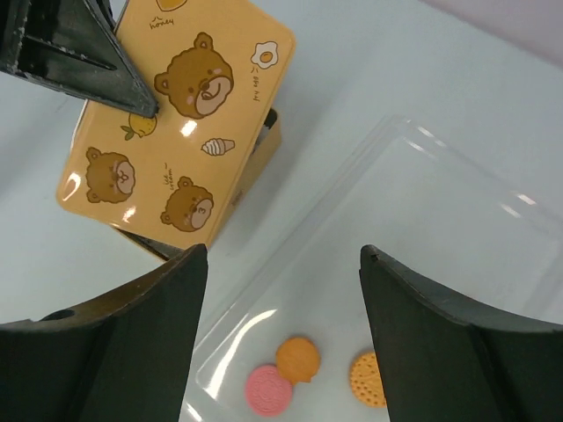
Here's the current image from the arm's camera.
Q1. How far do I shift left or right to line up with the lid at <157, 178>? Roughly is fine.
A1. 4 in left

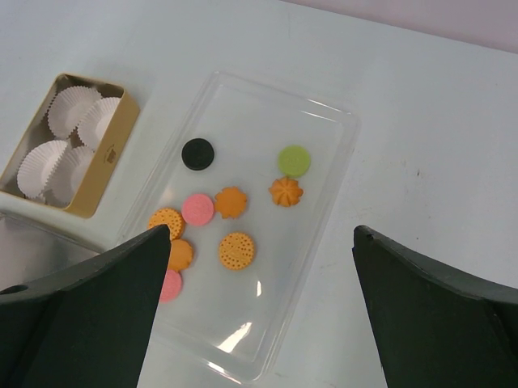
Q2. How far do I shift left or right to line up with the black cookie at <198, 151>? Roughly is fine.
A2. 4 in left

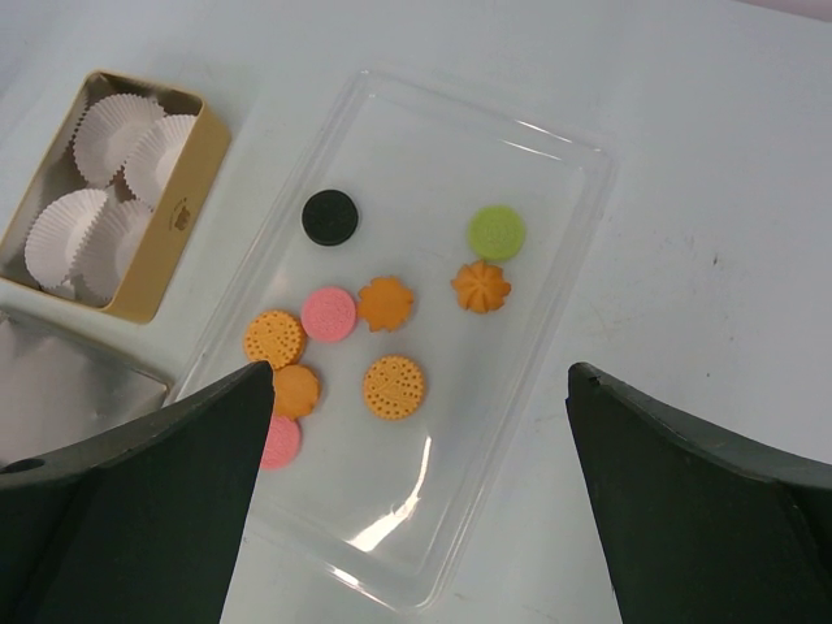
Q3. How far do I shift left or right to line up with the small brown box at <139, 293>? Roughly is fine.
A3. 9 in left

